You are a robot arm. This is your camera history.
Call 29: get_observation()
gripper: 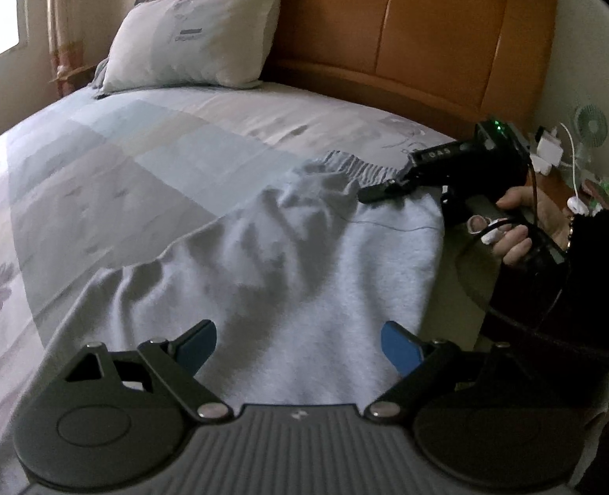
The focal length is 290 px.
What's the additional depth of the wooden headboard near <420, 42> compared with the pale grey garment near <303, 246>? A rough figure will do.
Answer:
0.22 m, approximately.
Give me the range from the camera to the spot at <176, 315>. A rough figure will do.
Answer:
0.22 m, roughly.
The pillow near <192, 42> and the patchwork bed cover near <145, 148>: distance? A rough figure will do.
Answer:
roughly 0.41 m
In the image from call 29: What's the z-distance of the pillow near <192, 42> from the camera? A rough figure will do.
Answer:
About 0.59 m.
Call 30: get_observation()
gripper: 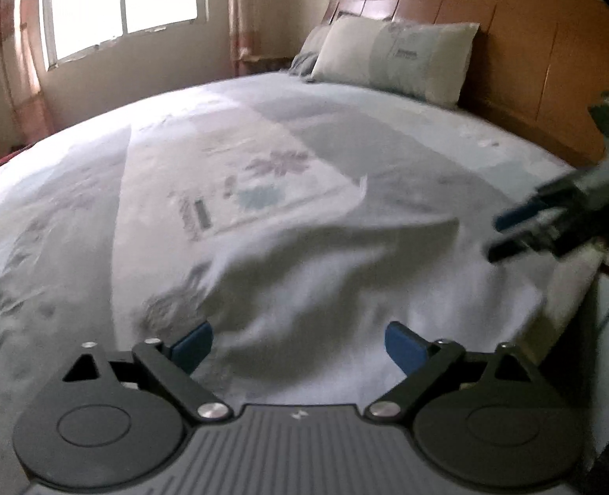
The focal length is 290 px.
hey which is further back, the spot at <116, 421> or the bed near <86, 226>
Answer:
I think the bed near <86, 226>.
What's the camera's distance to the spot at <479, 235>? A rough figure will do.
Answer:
0.32 m, roughly.
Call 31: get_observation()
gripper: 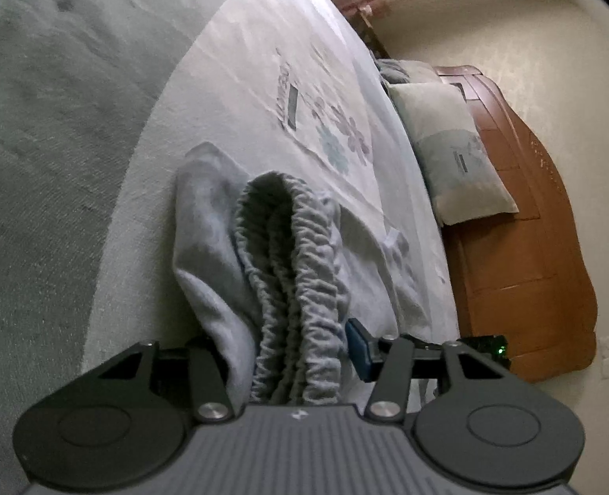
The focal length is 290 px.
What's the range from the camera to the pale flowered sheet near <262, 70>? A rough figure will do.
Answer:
0.24 m.
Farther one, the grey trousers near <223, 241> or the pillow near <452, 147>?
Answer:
The farther one is the pillow.
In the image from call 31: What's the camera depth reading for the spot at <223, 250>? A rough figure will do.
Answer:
Roughly 0.11 m from the viewpoint.
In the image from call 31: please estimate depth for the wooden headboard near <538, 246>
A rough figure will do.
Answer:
0.90 m, roughly.
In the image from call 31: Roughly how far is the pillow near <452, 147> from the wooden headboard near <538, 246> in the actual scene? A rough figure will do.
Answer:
Estimated: 0.54 m.
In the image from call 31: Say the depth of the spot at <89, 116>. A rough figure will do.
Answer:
0.09 m or so.
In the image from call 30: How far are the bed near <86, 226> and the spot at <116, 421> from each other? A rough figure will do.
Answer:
Best guess: 0.40 m.
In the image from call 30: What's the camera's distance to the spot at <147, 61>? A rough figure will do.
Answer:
That's 1.82 m.
